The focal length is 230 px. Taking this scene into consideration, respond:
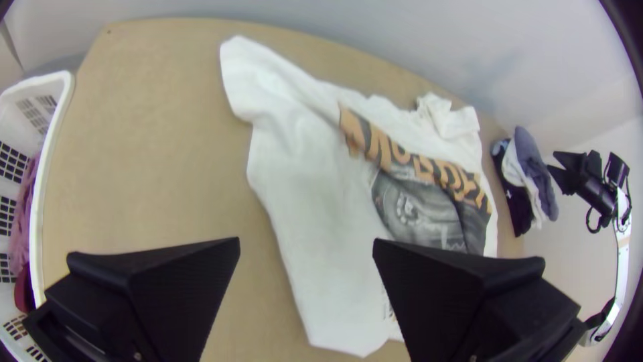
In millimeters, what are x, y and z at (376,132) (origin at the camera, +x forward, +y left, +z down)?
(306, -100, -74)

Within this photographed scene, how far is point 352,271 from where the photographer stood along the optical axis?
276 millimetres

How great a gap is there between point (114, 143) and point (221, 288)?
264 mm

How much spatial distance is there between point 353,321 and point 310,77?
35.0 centimetres

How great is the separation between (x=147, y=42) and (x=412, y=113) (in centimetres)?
47.8

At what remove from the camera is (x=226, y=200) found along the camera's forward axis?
25.4 cm

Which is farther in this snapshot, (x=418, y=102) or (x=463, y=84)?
(x=463, y=84)

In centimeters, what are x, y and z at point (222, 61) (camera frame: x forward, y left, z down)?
(26.8, 11.3, -16.9)

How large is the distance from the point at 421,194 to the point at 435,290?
0.995ft

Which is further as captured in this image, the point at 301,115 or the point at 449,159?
the point at 449,159

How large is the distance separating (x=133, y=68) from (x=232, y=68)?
16.2 cm

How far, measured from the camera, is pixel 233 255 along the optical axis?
9.8 cm

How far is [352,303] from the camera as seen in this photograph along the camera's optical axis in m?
0.27

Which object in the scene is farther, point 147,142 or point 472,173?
point 472,173

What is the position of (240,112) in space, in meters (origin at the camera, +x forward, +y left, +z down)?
(0.270, 0.081, -0.091)

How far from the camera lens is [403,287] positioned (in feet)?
0.26

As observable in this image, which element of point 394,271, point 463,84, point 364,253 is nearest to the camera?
point 394,271

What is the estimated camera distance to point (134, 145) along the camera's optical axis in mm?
227

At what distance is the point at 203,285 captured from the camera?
0.235 ft

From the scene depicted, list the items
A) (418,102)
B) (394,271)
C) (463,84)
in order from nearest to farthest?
1. (394,271)
2. (418,102)
3. (463,84)

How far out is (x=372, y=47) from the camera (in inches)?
16.11

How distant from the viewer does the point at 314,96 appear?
1.042ft

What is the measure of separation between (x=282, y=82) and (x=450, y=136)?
1.100 ft
